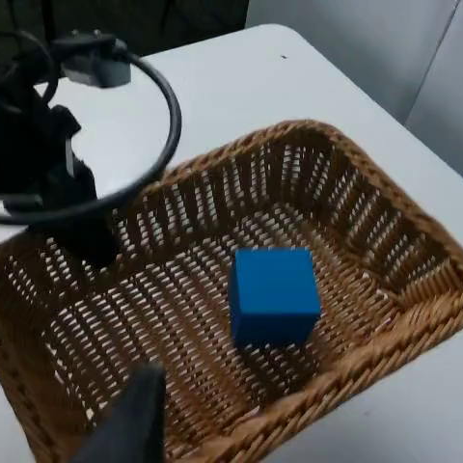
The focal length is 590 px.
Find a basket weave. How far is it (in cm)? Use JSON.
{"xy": [64, 328], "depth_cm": 47.7}
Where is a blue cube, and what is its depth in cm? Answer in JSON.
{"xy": [273, 298], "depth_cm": 39.9}
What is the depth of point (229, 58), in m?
0.828
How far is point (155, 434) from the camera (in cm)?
9.6
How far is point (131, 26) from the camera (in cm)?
212.2
